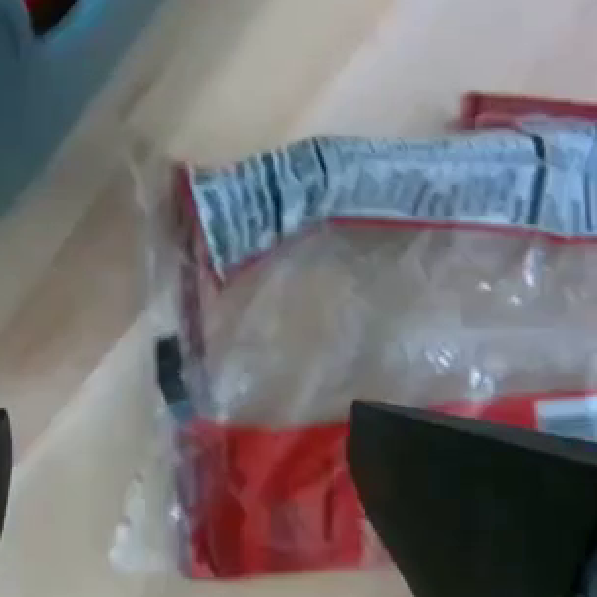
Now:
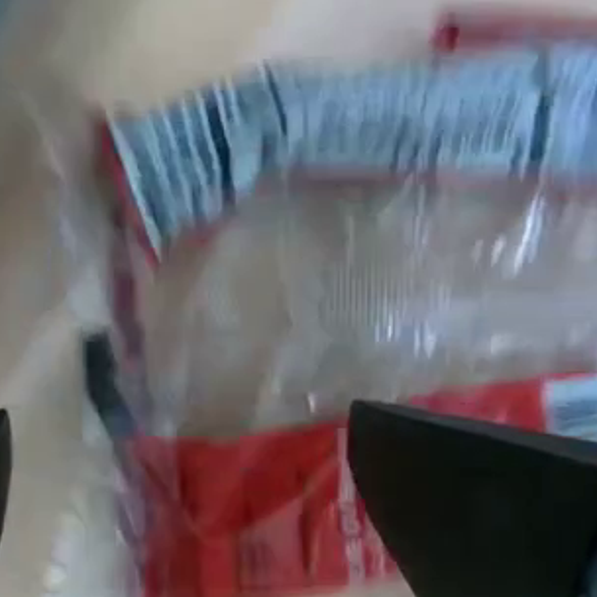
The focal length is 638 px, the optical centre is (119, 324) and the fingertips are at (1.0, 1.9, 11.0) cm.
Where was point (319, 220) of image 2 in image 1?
[352, 259]
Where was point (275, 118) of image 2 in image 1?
[319, 177]
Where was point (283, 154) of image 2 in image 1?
[324, 205]
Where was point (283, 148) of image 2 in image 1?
[325, 201]
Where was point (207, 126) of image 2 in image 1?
[264, 180]
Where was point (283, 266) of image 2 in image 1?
[322, 292]
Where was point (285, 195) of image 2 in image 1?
[326, 237]
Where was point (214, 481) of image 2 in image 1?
[257, 462]
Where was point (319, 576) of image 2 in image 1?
[339, 549]
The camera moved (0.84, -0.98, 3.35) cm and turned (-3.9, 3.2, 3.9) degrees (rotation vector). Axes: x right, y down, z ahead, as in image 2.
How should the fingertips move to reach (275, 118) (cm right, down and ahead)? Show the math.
Match in image 1: (319, 177)
Lens distortion: small
Corrected for the turn = (319, 177) rotated by (3.9, -3.2, -3.9) degrees = (272, 121)
Disparity in x = 272 − 275 = -3 px, too small to triangulate
Depth ≈ 14.6 cm
Right of the camera = (x − centre x) × depth / focal length = (275 − 119) × 14.6 / 638 = 3.6 cm
Down from the camera = (y − centre y) × depth / focal length = (118 − 324) × 14.6 / 638 = -4.7 cm
Offset = (right, down, depth) − fingertips = (3.6, -4.7, 14.6) − (1.0, 1.9, 11.0) = (2.6, -6.6, 3.6) cm
Would the fingertips close on that exact spot? no
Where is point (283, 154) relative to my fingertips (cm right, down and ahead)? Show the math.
Match in image 1: (324, 205)
Lens distortion: small
Corrected for the turn = (324, 205) rotated by (3.9, -3.2, -3.9) degrees = (278, 149)
Disparity in x = 278 − 283 = -5 px, too small to triangulate
Depth ≈ 14.7 cm
Right of the camera = (x − centre x) × depth / focal length = (283 − 119) × 14.7 / 638 = 3.8 cm
Down from the camera = (y − centre y) × depth / focal length = (154 − 324) × 14.7 / 638 = -3.9 cm
Offset = (right, down, depth) − fingertips = (3.8, -3.9, 14.7) − (1.0, 1.9, 11.0) = (2.8, -5.8, 3.7) cm
Would the fingertips close on that exact spot? no
